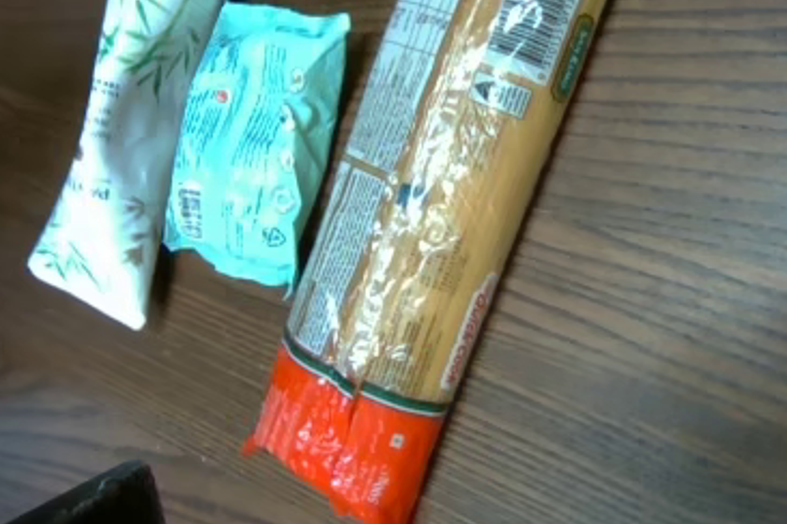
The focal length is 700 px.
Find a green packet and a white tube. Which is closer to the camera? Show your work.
Green packet: at (259, 121), depth ≈ 31.6 cm
White tube: at (93, 258), depth ≈ 35.4 cm
Depths: 31.6 < 35.4
Answer: green packet
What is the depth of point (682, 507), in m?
0.256
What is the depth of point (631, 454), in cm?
26.5
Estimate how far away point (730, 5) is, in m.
0.260
